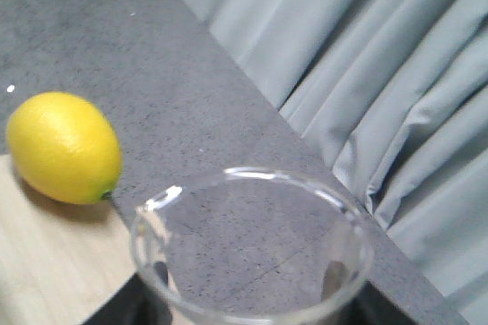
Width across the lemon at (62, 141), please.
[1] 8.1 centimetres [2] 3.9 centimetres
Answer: [1] 8.1 centimetres
